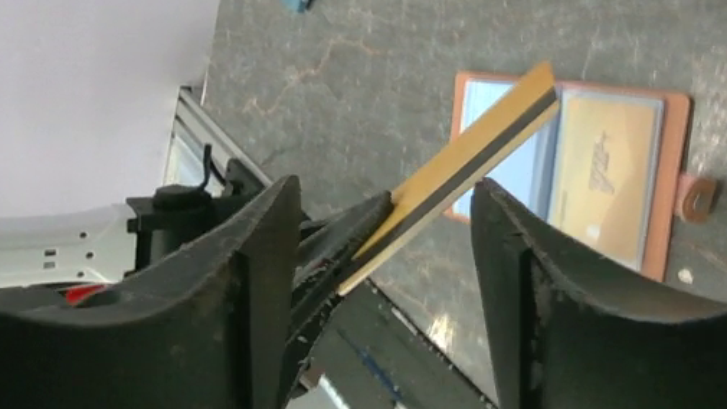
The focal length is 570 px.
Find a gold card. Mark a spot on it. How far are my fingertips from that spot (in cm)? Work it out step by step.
Where the fingertips would meet: at (383, 189), depth: about 14.9 cm
Gold card: at (611, 131), depth: about 31.4 cm
Forward = object depth - fingertip depth = 31.4 - 14.9 = 16.5 cm
Right of the fingertips: about 12.5 cm
Down from the fingertips: about -1.3 cm
Distance = sqrt(forward^2 + right^2 + down^2) = sqrt(16.5^2 + 12.5^2 + (-1.3)^2) = 20.7 cm
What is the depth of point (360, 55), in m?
0.503
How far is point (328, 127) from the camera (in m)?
0.538
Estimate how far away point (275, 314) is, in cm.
11.3
